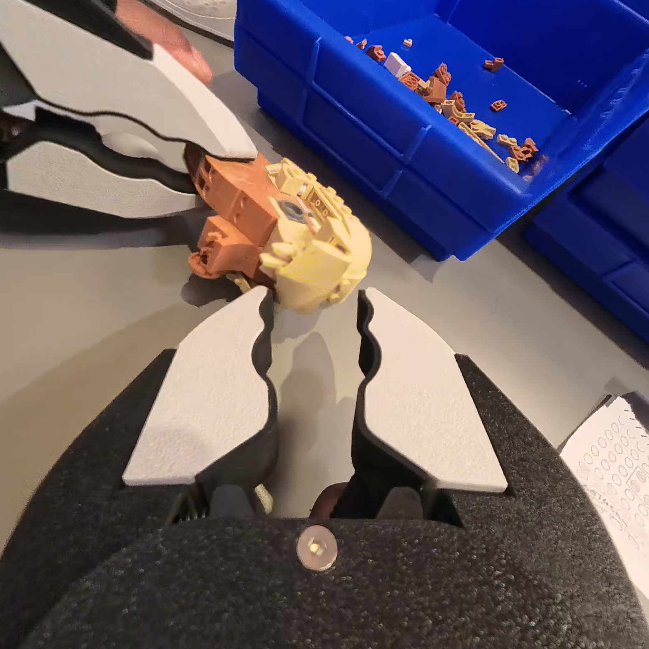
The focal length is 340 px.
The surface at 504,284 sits 9.7 inches from the camera.
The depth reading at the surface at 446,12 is 13.7 inches.
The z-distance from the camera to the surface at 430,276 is 9.0 inches.
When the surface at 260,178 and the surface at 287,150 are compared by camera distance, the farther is the surface at 287,150.
